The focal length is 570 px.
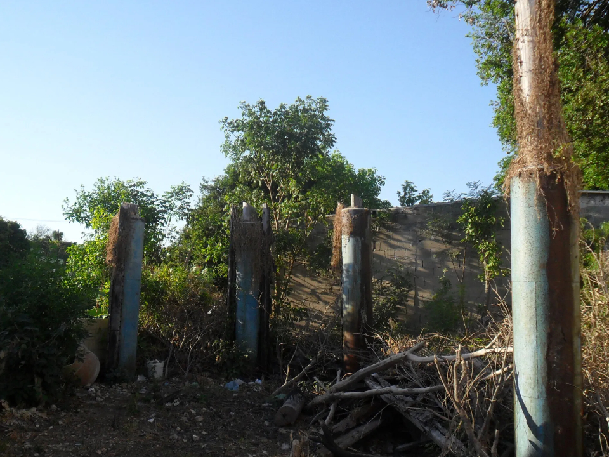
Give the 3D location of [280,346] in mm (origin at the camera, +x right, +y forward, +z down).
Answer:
(-434, 10328, 2105)

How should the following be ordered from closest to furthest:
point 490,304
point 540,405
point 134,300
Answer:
point 540,405, point 134,300, point 490,304

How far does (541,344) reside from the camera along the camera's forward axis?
15.2 feet

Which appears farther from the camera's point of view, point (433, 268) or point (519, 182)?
point (433, 268)

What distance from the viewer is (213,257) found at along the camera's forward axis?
13090 mm

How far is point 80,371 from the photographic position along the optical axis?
817cm

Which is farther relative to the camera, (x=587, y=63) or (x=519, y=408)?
(x=587, y=63)

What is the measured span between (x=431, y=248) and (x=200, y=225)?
5314 mm

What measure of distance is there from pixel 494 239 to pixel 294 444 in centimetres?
785

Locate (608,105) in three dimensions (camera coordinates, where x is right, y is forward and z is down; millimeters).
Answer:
(4876, 9513, -1994)

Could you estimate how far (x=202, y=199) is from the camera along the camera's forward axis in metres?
18.2

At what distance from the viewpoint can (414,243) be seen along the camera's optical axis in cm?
1263

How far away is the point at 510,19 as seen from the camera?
454 inches

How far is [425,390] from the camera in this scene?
20.2 ft

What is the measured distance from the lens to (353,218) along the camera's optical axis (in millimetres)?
9351

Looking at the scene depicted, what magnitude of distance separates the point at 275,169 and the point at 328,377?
8.49 m

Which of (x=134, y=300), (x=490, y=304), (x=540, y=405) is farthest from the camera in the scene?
(x=490, y=304)

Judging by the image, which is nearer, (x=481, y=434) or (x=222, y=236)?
(x=481, y=434)

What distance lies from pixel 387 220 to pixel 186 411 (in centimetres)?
677

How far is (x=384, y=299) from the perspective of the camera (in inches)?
480

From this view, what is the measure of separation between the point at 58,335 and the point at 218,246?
625 centimetres

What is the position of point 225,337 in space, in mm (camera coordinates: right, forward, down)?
(-1432, 10346, 1963)

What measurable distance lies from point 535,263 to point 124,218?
7.03m
